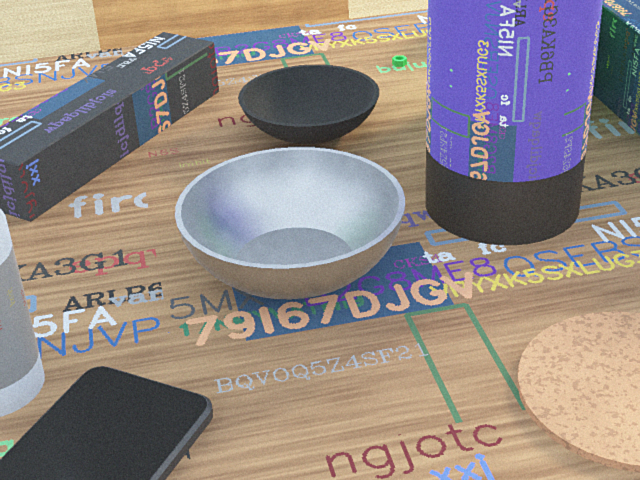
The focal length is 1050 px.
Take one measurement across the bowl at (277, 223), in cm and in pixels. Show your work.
Real size ≈ 11.2 cm
Edges: (177, 223), (401, 223)
Size in pixels = 401 − 177 = 224 px
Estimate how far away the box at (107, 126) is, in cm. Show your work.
Real size ≈ 5.7 cm
Edges: (77, 82), (127, 154)
Size in pixels = √((127 − 77)² + (154 − 82)²) = 88 px
Distance = focal length × real size ÷ size in pixels = 1050 × 5.7 ÷ 88 = 68.0 cm
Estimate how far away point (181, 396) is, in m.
0.465
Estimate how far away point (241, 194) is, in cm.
58.2
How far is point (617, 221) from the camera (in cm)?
58.3
